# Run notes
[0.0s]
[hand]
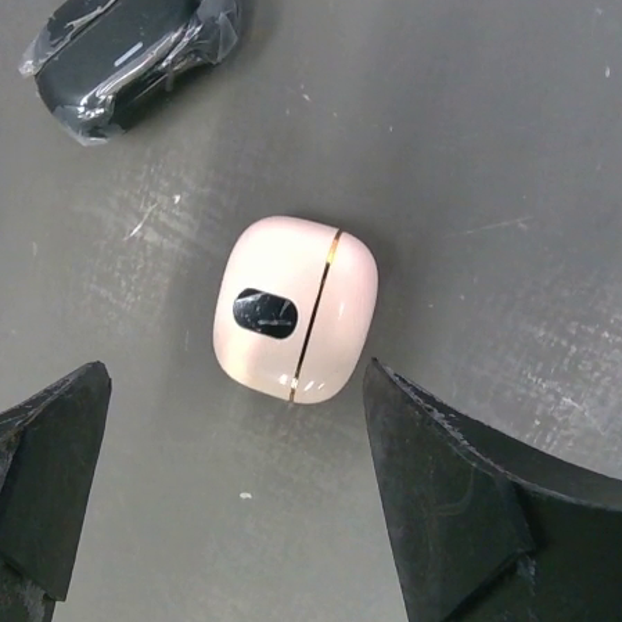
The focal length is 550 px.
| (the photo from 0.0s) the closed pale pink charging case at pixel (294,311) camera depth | 15 cm. |
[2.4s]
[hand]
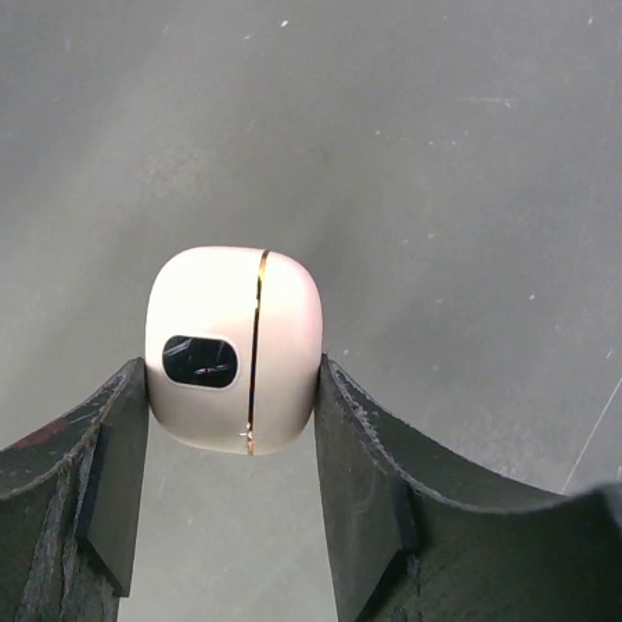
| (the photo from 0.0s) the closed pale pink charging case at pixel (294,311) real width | 4 cm. |
